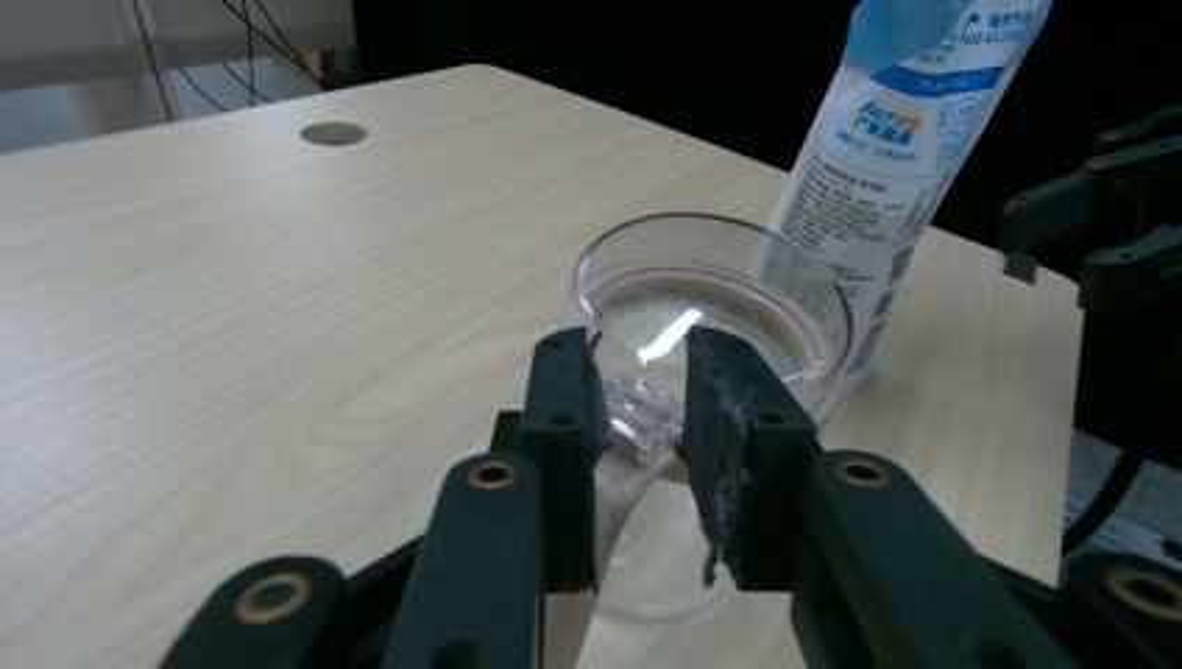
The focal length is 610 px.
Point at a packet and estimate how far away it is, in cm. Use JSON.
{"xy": [932, 54], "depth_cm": 19.6}
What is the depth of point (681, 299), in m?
0.178
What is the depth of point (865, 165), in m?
0.217
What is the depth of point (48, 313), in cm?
27.3
